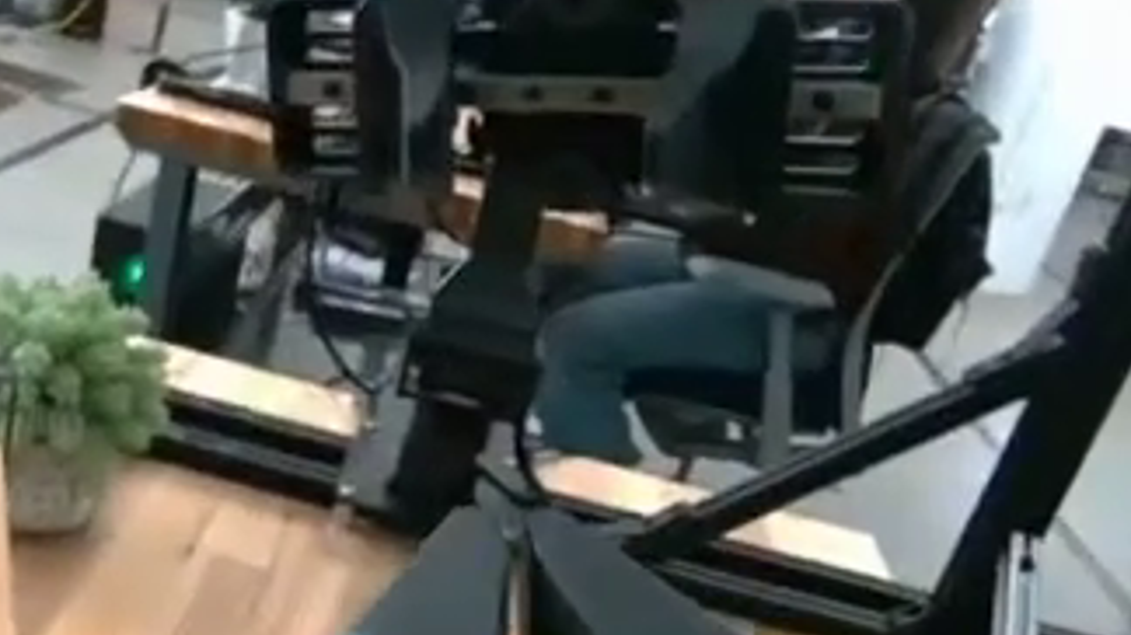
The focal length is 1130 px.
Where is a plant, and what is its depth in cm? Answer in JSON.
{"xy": [75, 406], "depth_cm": 60.4}
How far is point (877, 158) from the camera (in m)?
0.331
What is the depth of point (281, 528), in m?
0.719
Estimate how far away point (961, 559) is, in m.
0.736
